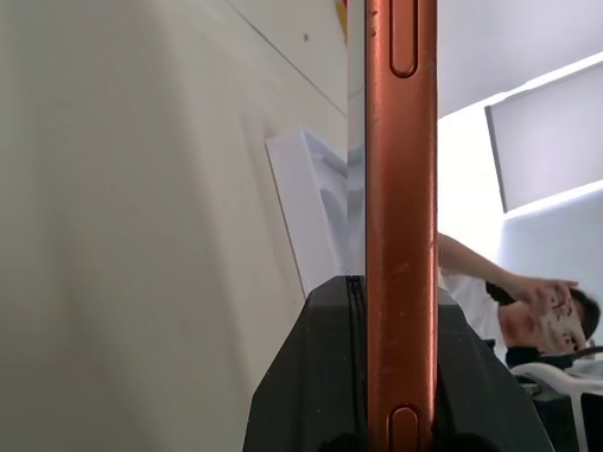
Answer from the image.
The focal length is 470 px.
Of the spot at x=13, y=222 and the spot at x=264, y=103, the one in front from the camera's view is the spot at x=13, y=222.
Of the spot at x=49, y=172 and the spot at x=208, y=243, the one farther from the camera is the spot at x=208, y=243.
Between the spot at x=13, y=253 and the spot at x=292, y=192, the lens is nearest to the spot at x=13, y=253.
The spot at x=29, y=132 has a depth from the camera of 11.6 centimetres.
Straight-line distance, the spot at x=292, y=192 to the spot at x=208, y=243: 8.5 centimetres.
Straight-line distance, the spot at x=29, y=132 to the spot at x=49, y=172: 1.0 centimetres.
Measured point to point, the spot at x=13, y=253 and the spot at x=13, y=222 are 0.7 centimetres apart.
